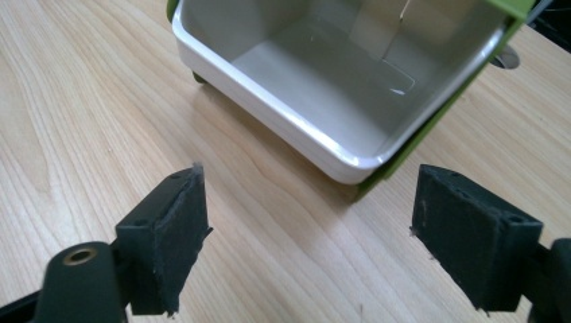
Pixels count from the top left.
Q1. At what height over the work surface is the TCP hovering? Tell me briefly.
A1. The tool tip's height over the work surface is 0.074 m.

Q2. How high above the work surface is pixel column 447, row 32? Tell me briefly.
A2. Measured up from the work surface, pixel column 447, row 32 is at 0.058 m.

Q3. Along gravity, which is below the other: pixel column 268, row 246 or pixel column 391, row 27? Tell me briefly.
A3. The one that's lower is pixel column 268, row 246.

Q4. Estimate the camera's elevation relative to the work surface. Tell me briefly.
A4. The camera is 0.173 m above the work surface.

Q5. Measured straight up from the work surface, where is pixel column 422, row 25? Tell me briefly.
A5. Measured up from the work surface, pixel column 422, row 25 is at 0.052 m.

